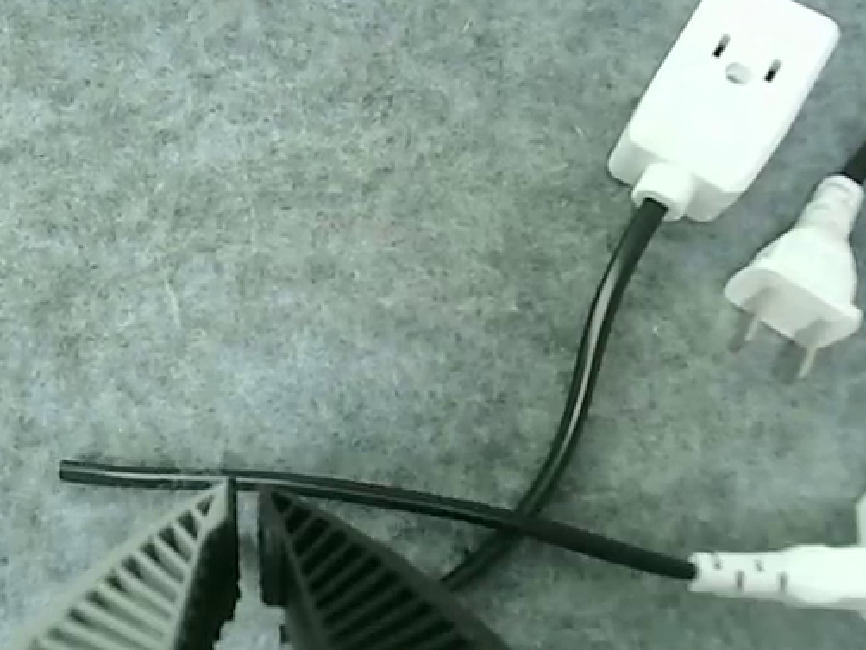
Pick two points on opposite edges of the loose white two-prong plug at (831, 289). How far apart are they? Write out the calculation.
Real size ≈ 2.3 cm
Edge pixels: (777, 239), (862, 319)
Size in pixels = sqrt((862 - 777)^2 + (319 - 239)^2) = 117 px
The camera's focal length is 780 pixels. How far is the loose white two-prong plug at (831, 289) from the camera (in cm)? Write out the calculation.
Distance = focal length * real size / size in pixels = 780 * 2.3 / 117 = 15.3 cm
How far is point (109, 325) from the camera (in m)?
0.175
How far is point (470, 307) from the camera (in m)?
0.174
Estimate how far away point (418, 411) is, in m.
0.168
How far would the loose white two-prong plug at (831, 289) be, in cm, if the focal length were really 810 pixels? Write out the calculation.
Distance = focal length * real size / size in pixels = 810 * 2.3 / 117 = 15.9 cm
